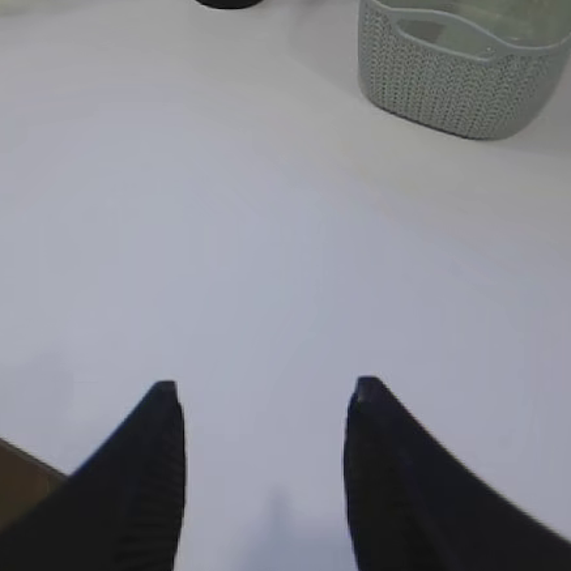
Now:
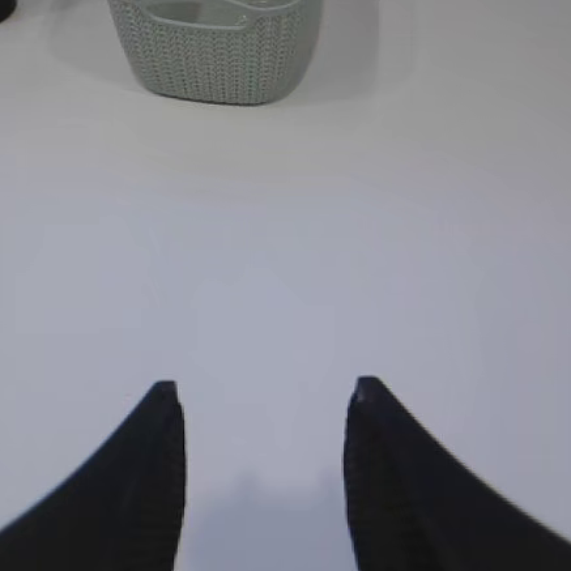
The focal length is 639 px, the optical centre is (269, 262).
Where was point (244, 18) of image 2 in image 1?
[489, 51]
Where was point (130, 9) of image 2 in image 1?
[379, 20]
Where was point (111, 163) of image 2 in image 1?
[316, 162]
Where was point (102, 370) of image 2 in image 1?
[258, 355]
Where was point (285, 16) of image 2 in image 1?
[536, 58]
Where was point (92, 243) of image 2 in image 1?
[279, 233]
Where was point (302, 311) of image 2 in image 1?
[467, 361]
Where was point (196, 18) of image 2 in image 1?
[438, 40]
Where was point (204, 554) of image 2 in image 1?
[308, 567]
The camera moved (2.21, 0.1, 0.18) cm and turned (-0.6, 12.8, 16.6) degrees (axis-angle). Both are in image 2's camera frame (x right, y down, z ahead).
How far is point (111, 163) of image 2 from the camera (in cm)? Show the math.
Same point in image 1: (316, 162)
Lens distortion: small
Corrected for the turn = (316, 162) rotated by (0.6, -12.8, -16.6) degrees = (142, 165)
Parallax in x = 142 - 111 = 31 px
Pixels from centre = 142 - 269 = -127 px
Depth = (focal length * move right - pixels from centre * move ahead) / parallax = (639 * 2.21 - (-127) * 0.18) / 31 = (1412.19 - (-22.86)) / 31 = 1435.05 / 31 = 46.3 cm
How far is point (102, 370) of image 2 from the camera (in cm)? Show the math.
Same point in image 1: (258, 355)
Lens distortion: small
Corrected for the turn = (258, 355) rotated by (0.6, -12.8, -16.6) degrees = (142, 371)
Parallax in x = 142 - 102 = 40 px
Pixels from centre = 142 - 269 = -127 px
Depth = (focal length * move right - pixels from centre * move ahead) / parallax = (639 * 2.21 - (-127) * 0.18) / 40 = (1412.19 - (-22.86)) / 40 = 1435.05 / 40 = 35.9 cm
